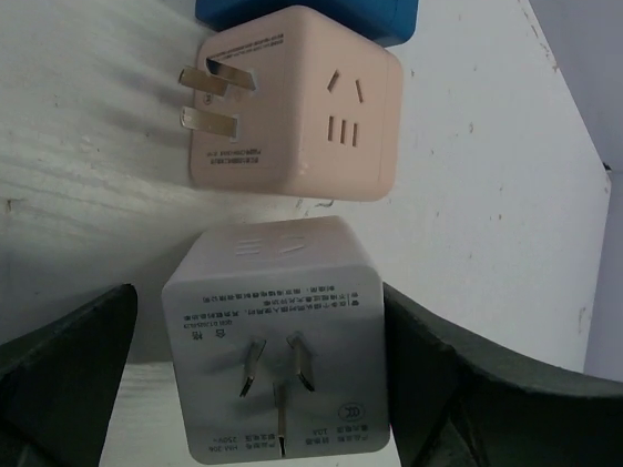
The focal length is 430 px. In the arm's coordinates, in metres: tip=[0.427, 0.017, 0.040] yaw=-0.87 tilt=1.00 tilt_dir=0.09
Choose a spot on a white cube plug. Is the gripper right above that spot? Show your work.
White cube plug: at (279, 337)
Spot straight below the gripper: (199, 273)
Gap right in the picture ≈ -0.020 m (as if seen from straight overhead; perspective puts the point's pixel right of the landing spot)
Gap up in the picture ≈ -0.002 m
Picture right, in the arm's axes = (cos(yaw), sin(yaw)) = (cos(-0.87), sin(-0.87)) = (0.645, -0.764)
Picture up, in the arm's axes = (-sin(yaw), cos(yaw)) = (0.764, 0.645)
Move = gap right * picture right + gap up * picture up = -0.020 * (0.645, -0.764) + (-0.002) * (0.764, 0.645) = (-0.014, 0.014) m
Target = tip + move = (0.427, 0.017) + (-0.014, 0.014) = (0.413, 0.031) m
Distance to move = sqrt((-0.014)^2 + 0.014^2) = 0.01980 m
Lined up (within 0.02 m)? 0.01980 < 0.02, so yes
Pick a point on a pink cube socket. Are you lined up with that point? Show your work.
Pink cube socket: at (296, 103)
Spot straight below the gripper: (199, 273)
Gap right in the picture ≈ -0.001 m
Gap up in the picture ≈ 0.059 m
Picture right, in the arm's axes = (cos(yaw), sin(yaw)) = (cos(-0.87), sin(-0.87)) = (0.645, -0.764)
Picture up, in the arm's axes = (-sin(yaw), cos(yaw)) = (0.764, 0.645)
Move = gap right * picture right + gap up * picture up = -0.001 * (0.645, -0.764) + 0.059 * (0.764, 0.645) = (0.044, 0.039) m
Target = tip + move = (0.427, 0.017) + (0.044, 0.039) = (0.471, 0.056) m
Distance to move = sqrt(0.044^2 + 0.039^2) = 0.059 m
Lined up (within 0.02 m)? 0.059 >= 0.02, so no
